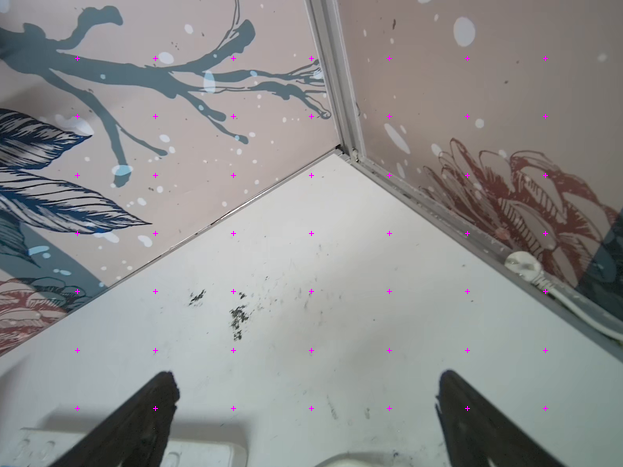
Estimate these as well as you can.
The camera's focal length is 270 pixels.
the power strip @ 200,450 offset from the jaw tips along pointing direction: 0.067 m
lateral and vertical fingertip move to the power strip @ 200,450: 0.092 m left, 0.179 m down
